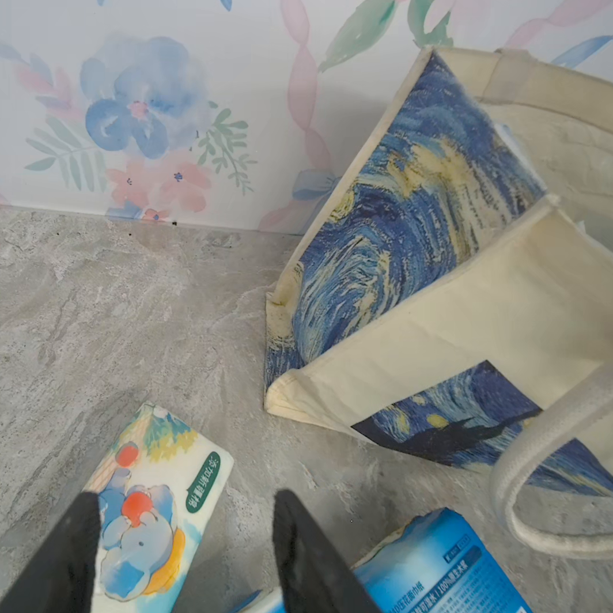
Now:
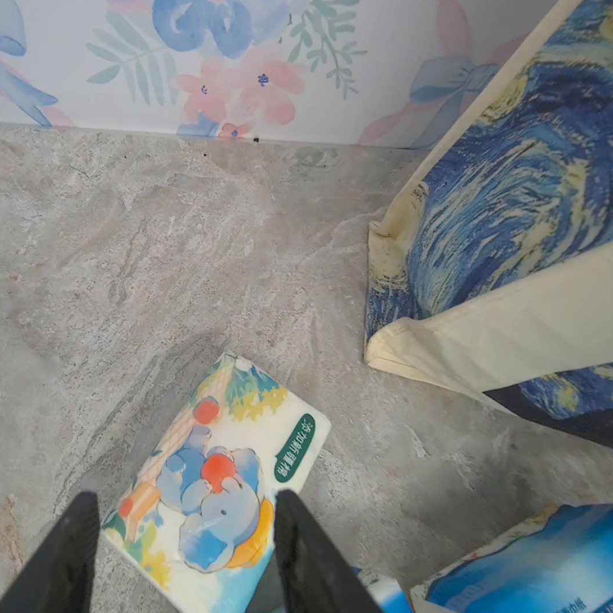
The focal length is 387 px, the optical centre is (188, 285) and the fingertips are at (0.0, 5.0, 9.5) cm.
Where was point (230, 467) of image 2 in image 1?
[147, 502]
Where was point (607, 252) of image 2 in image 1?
[400, 311]
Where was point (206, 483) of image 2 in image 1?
[126, 518]
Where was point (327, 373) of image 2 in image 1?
[234, 420]
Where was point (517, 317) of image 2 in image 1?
[360, 361]
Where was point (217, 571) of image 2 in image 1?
[135, 598]
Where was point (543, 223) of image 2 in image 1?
[370, 293]
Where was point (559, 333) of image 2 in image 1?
[387, 372]
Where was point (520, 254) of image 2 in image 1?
[359, 315]
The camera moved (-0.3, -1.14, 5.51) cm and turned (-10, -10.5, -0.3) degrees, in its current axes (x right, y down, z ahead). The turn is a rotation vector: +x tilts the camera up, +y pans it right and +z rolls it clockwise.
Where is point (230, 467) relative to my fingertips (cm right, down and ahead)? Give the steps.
In image 1: (147, 502)
Lens distortion: small
With the camera's turn undone = (147, 502) rotated by (10, 10.5, 0.3) degrees = (218, 420)
Parallax in y = 420 - 467 = -47 px
Pixels from centre = 420 - 285 = 135 px
Depth = (focal length · move down - pixels from centre · move ahead) / parallax = (387 · (-1.14) - 135 · 5.51) / (-47) = (-441.18 - 743.85) / (-47) = -1185.03 / (-47) = 25.2 cm
Right of the camera ≈ 2.7 cm
Down from the camera ≈ 11.0 cm
From the fingertips = (right, down, depth) - fingertips = (2.7, 11.0, 25.2) - (0.0, 5.0, 9.5) = (2.7, 6.0, 15.7) cm
Would the fingertips close on that exact spot? no
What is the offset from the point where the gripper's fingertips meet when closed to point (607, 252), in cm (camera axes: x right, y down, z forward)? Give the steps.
In image 1: (400, 311)
Lens distortion: small
With the camera's turn undone = (400, 311) rotated by (10, 10.5, 0.3) degrees = (505, 243)
Parallax in x = 505 - 607 = -102 px
Pixels from centre = 505 - 188 = 317 px
Depth = (focal length · move right - pixels from centre · move ahead) / parallax = (387 · (-0.3) - 317 · 5.51) / (-102) = (-116.1 - 1746.67) / (-102) = -1862.77 / (-102) = 18.3 cm
Right of the camera = (x - centre x) · depth / focal length = (607 - 188) · 18.3 / 387 = 19.8 cm
Down from the camera = (y - centre y) · depth / focal length = (252 - 285) · 18.3 / 387 = -1.6 cm
From the fingertips = (right, down, depth) - fingertips = (19.8, -1.6, 18.3) - (0.0, 5.0, 9.5) = (19.8, -6.6, 8.8) cm
Would the fingertips close on that exact spot? no
